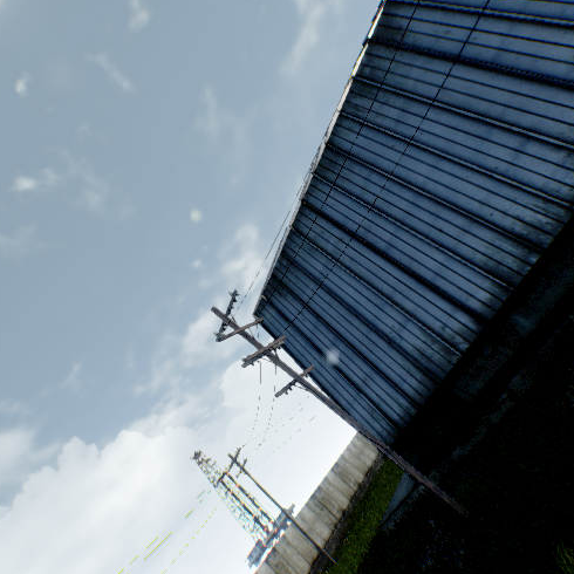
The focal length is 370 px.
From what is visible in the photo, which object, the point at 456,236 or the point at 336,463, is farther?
the point at 336,463

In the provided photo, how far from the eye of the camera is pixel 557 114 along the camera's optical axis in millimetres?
11728

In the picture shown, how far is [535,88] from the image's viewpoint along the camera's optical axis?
39.4 feet

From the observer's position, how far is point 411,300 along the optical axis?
15286mm

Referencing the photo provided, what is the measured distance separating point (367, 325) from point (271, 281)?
6.12 metres

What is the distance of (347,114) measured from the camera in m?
16.5

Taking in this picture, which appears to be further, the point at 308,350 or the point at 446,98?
the point at 308,350

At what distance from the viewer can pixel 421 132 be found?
14.4m

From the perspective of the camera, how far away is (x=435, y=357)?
14876 mm

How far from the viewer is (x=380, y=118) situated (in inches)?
609

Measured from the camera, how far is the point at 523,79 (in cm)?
1219

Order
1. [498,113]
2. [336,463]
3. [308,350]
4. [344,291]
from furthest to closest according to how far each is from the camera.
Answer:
[336,463] → [308,350] → [344,291] → [498,113]

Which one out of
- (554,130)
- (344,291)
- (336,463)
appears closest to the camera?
(554,130)

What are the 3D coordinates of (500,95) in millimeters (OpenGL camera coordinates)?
(6915, 6222, -12622)

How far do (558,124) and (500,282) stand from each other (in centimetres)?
496

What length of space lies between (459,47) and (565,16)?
112 inches

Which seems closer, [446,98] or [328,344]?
[446,98]

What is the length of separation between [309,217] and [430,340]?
777 centimetres

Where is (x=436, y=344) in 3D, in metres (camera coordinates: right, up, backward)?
(5.63, -2.18, -14.79)

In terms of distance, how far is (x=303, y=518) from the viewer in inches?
1238

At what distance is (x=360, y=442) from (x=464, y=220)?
33366 mm

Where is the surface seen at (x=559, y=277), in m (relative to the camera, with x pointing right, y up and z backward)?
(8.29, 0.32, -12.21)

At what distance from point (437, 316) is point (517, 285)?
9.44 ft
